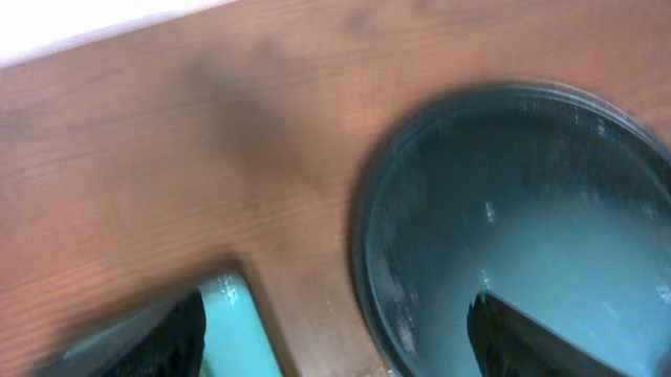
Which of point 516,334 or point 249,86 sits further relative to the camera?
point 249,86

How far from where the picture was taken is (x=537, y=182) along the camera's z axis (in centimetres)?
35.6

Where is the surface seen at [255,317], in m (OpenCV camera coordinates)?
(-0.080, 0.120, 0.315)

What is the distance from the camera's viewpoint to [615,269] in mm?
331

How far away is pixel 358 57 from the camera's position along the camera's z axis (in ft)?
1.328

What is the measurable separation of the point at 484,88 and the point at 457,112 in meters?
0.045

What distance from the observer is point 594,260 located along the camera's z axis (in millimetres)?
333

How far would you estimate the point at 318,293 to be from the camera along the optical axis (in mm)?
324

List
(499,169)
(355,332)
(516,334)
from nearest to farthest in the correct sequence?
(516,334)
(355,332)
(499,169)

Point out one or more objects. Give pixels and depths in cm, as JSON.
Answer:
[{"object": "tray", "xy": [544, 209], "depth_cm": 34.7}]

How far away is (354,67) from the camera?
1.315 feet

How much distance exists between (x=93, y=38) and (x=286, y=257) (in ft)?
1.148

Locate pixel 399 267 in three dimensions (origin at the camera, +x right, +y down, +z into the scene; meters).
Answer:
(0.056, 0.075, 0.326)

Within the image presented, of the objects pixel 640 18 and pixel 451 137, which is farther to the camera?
pixel 640 18

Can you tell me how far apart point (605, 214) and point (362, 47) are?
32.2 cm

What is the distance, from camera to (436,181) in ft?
1.159

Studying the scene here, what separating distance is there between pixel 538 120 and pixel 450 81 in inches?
4.21

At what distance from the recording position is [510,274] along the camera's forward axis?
1.072ft
